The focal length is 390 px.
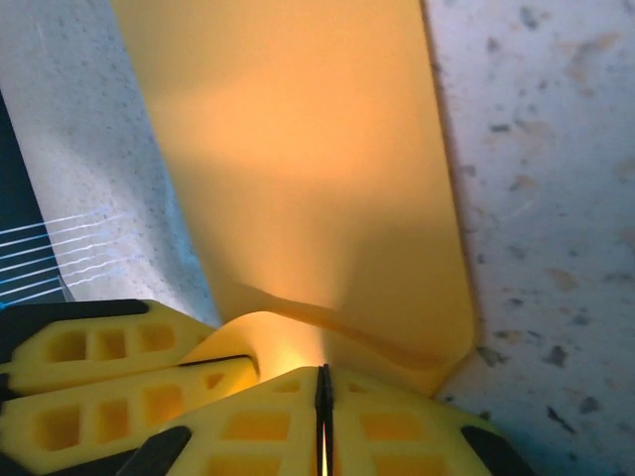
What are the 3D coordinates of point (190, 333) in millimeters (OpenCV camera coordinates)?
(-40, 29, 121)

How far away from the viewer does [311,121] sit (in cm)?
7.5

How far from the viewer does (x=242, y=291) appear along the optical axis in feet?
0.390

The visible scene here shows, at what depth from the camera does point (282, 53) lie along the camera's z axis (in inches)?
2.98

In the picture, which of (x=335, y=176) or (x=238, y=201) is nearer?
(x=335, y=176)

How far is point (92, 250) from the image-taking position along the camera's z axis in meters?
0.307

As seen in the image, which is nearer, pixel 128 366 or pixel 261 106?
pixel 261 106

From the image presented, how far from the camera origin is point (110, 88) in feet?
0.526

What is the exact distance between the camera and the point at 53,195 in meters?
0.392

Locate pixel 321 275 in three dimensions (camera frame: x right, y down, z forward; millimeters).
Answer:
(1, 7, 87)

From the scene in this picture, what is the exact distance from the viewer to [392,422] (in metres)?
0.069

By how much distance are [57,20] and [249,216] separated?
6.96 inches

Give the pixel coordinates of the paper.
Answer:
[308,179]

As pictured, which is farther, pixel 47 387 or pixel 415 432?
pixel 47 387

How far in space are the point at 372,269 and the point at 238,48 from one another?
5.7 centimetres

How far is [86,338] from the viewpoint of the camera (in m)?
0.110

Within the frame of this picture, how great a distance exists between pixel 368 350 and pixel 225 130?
0.211 ft

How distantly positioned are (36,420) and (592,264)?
0.115 m
